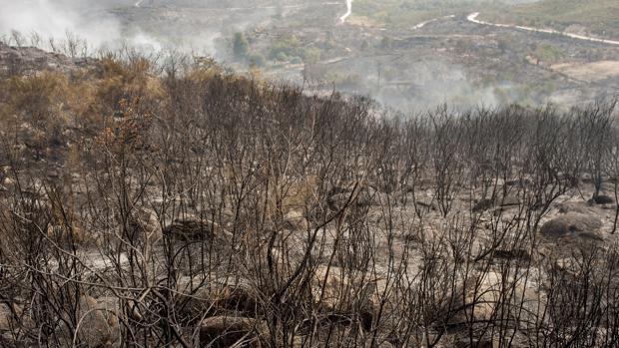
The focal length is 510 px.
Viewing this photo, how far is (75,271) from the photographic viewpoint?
4559 millimetres

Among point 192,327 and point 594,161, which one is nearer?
point 192,327

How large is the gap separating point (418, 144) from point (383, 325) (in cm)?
1154

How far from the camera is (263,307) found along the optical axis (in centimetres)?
373

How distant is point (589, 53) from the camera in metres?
42.5

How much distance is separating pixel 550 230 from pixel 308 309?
677 centimetres

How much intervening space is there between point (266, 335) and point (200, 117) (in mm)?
11472

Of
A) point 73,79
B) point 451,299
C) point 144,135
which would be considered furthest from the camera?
point 73,79

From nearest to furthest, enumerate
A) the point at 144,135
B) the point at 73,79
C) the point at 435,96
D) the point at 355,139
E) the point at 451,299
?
the point at 451,299
the point at 144,135
the point at 355,139
the point at 73,79
the point at 435,96

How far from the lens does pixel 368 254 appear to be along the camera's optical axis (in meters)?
4.69

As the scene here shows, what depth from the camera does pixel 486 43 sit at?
47.8 meters

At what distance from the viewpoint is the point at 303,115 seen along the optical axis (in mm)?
14383

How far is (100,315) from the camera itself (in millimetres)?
4945

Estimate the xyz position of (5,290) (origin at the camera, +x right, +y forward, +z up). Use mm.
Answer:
(-2815, 4750, -1081)

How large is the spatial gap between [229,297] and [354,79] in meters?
35.3

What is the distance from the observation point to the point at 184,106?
14922mm

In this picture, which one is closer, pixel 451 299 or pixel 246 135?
pixel 451 299

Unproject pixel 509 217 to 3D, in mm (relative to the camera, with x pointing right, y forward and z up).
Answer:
(4408, 11297, -967)

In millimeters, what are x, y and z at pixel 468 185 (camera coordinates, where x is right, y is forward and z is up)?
(4835, 15578, -364)

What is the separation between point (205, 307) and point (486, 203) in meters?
8.20

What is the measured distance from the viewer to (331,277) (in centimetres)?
566

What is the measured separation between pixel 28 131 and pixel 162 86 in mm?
4854

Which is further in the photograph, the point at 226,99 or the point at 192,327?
the point at 226,99
